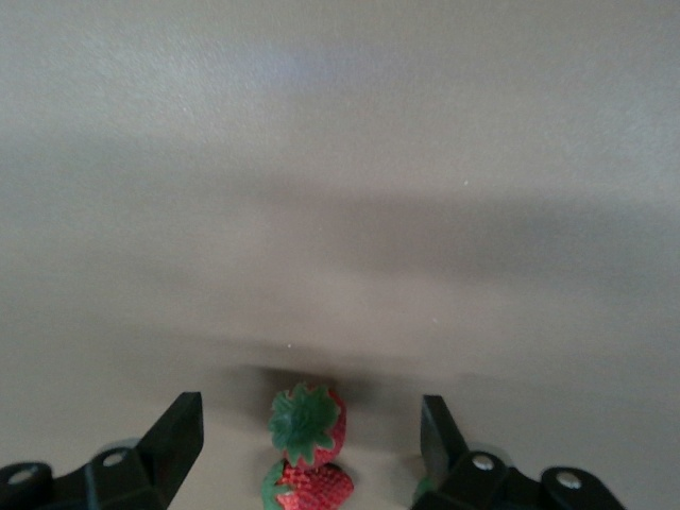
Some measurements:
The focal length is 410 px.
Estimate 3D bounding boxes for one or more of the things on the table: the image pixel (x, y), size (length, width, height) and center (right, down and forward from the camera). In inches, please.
- red strawberry: [307, 424]; [1.1, 1.1, 1.0]; [-0.5, 2.6, 6.6] in

